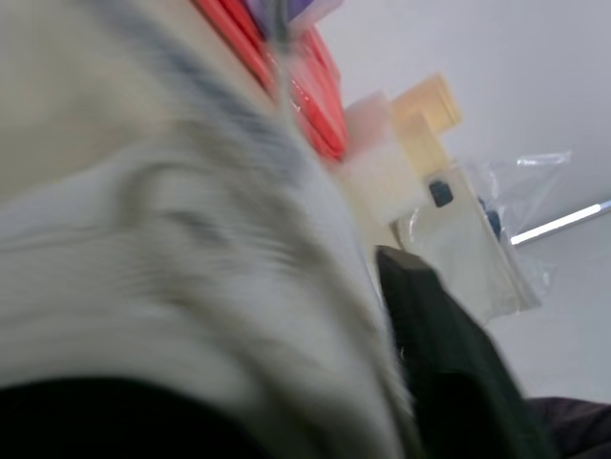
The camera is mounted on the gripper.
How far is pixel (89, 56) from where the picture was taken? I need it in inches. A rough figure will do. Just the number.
4
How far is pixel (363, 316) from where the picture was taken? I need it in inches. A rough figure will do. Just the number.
3
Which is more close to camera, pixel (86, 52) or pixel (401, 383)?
pixel (401, 383)
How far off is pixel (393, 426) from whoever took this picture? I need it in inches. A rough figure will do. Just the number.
2
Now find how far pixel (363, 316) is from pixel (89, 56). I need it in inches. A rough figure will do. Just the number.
4
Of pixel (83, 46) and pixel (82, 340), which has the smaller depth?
pixel (82, 340)
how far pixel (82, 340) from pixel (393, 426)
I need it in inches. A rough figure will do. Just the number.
2
